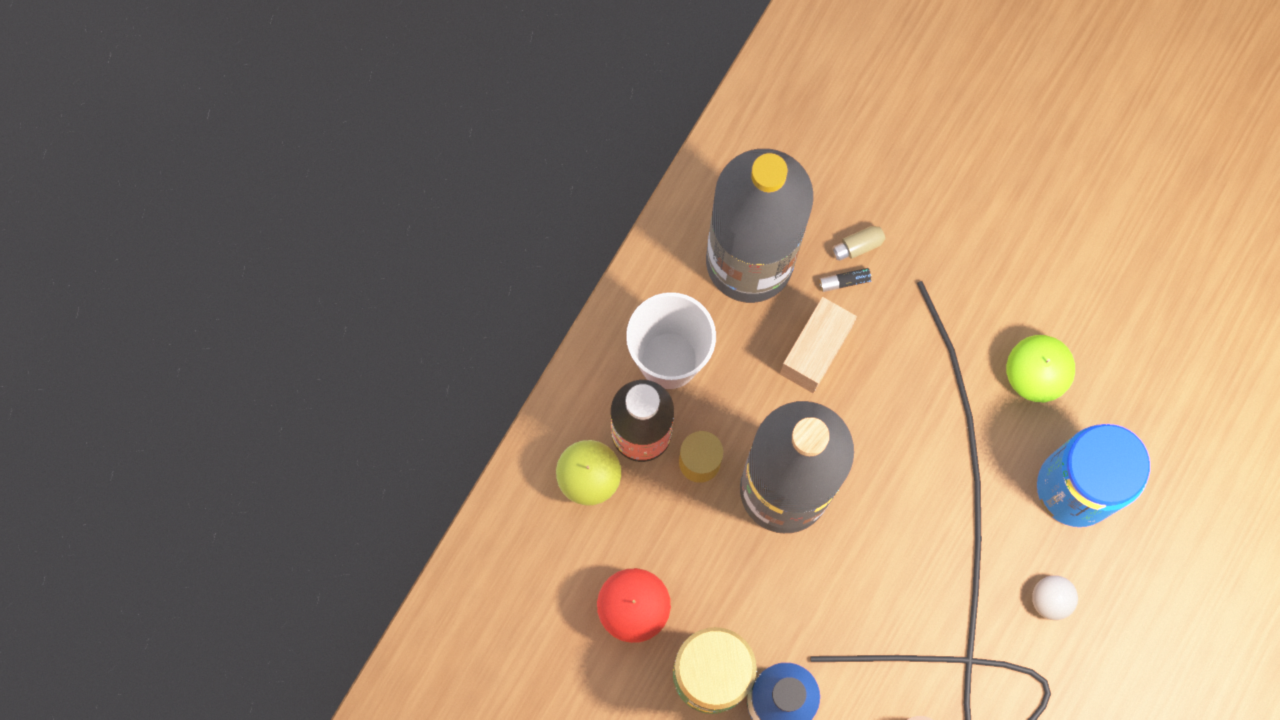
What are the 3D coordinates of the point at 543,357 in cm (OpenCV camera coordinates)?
(-12.9, -0.3, 288.8)

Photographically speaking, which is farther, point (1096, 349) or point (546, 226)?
point (546, 226)

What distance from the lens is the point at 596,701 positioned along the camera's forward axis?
2.068 metres

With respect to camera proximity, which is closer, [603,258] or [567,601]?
[567,601]

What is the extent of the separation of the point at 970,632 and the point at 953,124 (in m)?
0.510

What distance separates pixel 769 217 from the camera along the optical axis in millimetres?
1894

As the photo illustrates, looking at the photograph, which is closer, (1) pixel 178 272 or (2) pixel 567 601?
(2) pixel 567 601

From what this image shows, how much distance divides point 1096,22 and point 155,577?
4.617 feet

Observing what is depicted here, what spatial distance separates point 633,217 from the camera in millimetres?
2927

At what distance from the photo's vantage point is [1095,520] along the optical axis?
6.723ft

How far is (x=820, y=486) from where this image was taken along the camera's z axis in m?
1.861

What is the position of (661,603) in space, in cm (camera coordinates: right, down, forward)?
(2.0, 22.8, 203.2)

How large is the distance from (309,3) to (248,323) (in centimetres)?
45.7

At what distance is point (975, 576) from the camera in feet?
6.849

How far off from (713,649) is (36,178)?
1.405 m

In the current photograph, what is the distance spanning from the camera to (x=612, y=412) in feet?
6.565

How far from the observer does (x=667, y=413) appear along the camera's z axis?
199.2cm
